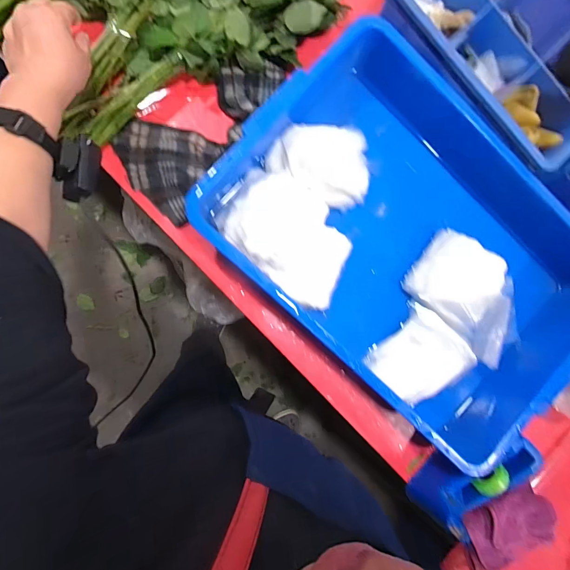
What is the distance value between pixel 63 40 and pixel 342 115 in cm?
40.5

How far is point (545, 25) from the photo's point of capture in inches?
23.54

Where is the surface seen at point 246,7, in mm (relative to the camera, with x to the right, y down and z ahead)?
(-57, -410, 515)

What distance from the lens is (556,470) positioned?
687mm

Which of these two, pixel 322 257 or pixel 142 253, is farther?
pixel 142 253

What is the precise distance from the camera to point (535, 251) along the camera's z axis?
2.079 ft

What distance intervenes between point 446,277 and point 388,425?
0.928ft

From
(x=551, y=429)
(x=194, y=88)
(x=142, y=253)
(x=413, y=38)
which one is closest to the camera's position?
(x=413, y=38)

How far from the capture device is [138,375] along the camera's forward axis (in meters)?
1.299

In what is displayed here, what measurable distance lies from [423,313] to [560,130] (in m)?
0.345

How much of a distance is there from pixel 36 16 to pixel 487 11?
593 mm

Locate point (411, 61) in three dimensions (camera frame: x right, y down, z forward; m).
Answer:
(0.185, -0.327, 0.510)

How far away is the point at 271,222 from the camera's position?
1.695ft

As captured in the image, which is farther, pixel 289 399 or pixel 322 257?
pixel 289 399

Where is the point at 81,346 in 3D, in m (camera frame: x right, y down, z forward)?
(-0.763, 0.229, 1.310)

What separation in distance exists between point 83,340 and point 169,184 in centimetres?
100.7

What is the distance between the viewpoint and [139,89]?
0.518 m

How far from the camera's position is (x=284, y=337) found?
0.606 metres

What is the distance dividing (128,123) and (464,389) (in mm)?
700

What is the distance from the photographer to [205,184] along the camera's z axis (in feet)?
1.530

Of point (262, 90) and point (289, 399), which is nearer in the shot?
point (262, 90)

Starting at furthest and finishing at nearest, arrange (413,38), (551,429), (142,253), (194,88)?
(142,253) > (551,429) > (194,88) > (413,38)

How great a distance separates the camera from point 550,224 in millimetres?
575
